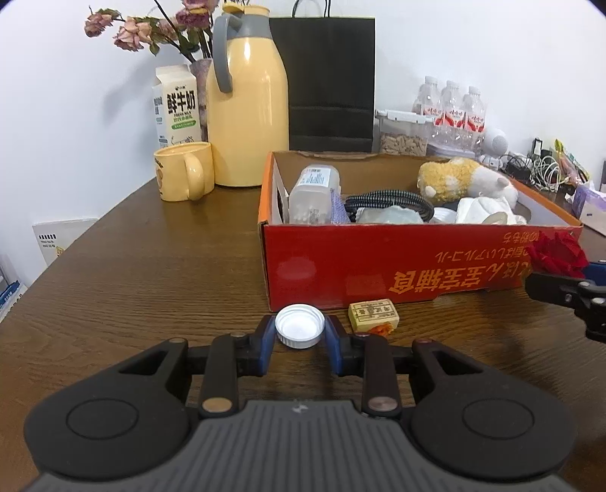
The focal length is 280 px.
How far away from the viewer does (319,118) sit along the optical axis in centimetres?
51.5

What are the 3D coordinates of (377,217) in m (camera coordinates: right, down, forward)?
(0.061, -0.028, 0.220)

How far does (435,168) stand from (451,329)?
0.219 meters

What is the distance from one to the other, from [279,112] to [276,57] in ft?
0.319

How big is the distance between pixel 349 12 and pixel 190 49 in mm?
366

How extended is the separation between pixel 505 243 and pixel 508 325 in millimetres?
66

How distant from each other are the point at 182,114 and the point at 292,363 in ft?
1.603

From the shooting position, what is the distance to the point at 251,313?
20.2 centimetres

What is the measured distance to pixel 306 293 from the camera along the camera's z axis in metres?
0.190

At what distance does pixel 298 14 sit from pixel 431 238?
24.32 inches

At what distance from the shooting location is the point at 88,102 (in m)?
0.552

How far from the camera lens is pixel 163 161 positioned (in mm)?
367

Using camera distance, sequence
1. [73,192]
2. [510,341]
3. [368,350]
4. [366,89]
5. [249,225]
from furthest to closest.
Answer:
1. [73,192]
2. [366,89]
3. [249,225]
4. [510,341]
5. [368,350]

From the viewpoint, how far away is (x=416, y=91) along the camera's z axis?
56.4cm

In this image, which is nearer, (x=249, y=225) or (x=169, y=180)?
(x=249, y=225)

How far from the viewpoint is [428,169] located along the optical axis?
322 millimetres

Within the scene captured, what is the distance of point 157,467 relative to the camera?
1.40 inches

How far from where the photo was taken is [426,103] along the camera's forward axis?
0.556 meters

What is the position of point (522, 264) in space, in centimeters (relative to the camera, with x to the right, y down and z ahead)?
(19.9, 1.0, 19.6)

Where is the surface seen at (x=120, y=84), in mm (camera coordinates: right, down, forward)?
(-482, -451, 540)

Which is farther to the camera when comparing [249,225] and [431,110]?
[431,110]

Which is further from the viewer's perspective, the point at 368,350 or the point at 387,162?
the point at 387,162

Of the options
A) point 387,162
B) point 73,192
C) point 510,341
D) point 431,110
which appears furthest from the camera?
point 73,192
